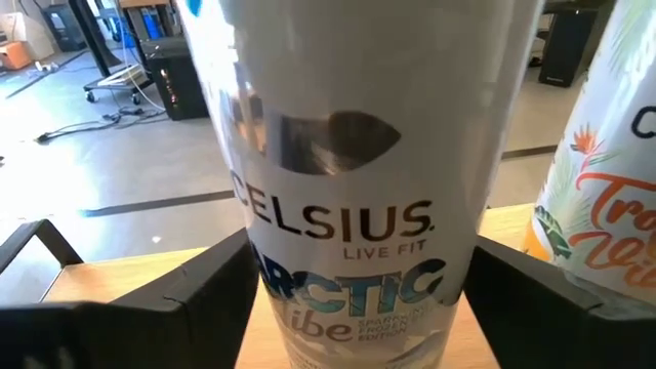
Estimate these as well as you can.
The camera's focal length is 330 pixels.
Question: Give the end-effector-frame move to the tall can at pixel <361, 87>, all three parts. Use cm. Reply in plain English.
Answer: To get to the tall can at pixel <361, 87>: 0.7 centimetres to the left, 5.2 centimetres up and 4.6 centimetres back.

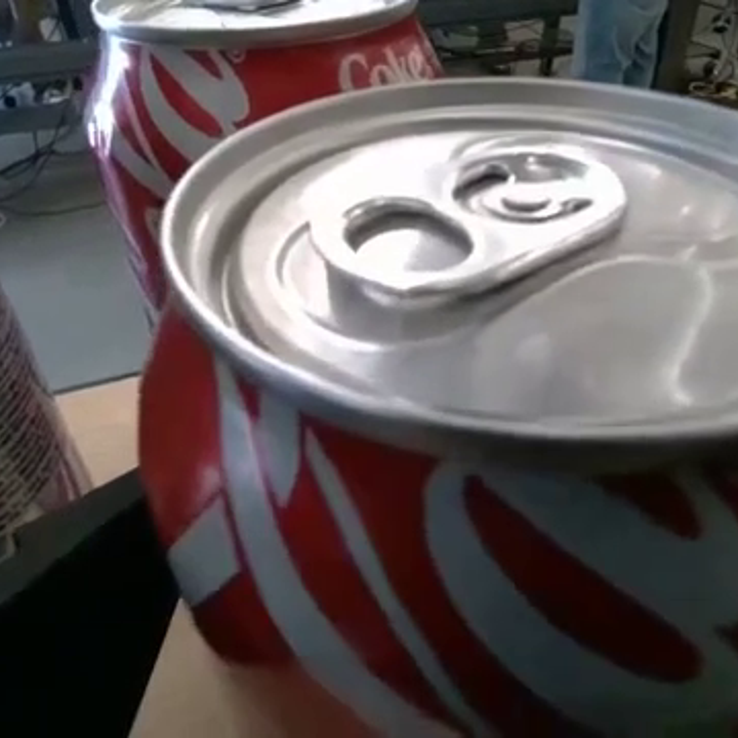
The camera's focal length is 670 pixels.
Question: Give the end-effector-frame move to the red Coca-Cola can at pixel <536, 462>, all three parts. Use cm. Reply in plain English.
Answer: To get to the red Coca-Cola can at pixel <536, 462>: 0.1 centimetres to the right, 3.0 centimetres up and 4.8 centimetres back.

